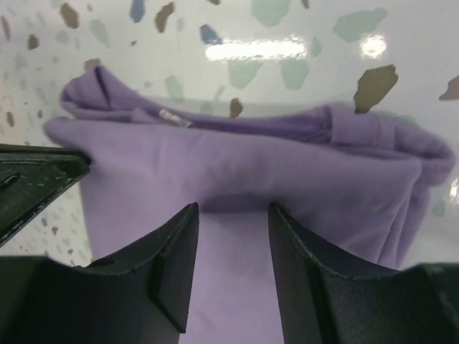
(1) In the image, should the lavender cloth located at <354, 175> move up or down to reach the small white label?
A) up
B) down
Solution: A
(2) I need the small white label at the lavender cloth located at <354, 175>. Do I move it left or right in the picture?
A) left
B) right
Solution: B
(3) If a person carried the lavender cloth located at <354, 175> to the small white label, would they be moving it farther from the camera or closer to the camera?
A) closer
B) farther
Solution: B
